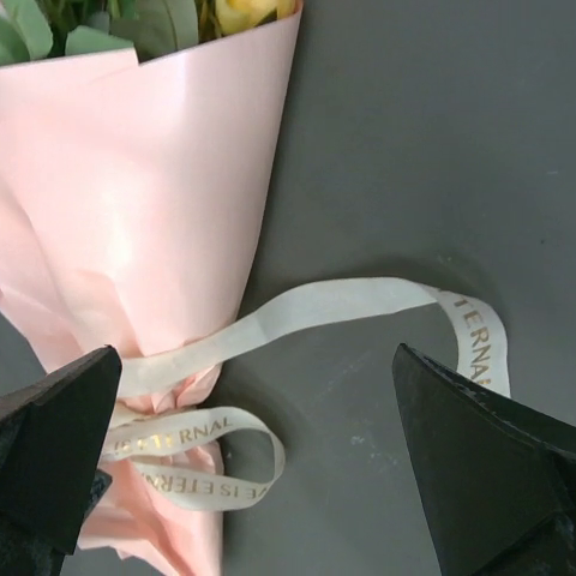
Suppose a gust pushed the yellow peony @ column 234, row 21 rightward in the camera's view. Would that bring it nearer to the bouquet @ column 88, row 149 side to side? no
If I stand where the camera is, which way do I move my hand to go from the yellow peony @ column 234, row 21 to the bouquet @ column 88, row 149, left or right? left
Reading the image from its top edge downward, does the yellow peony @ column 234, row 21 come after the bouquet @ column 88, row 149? no
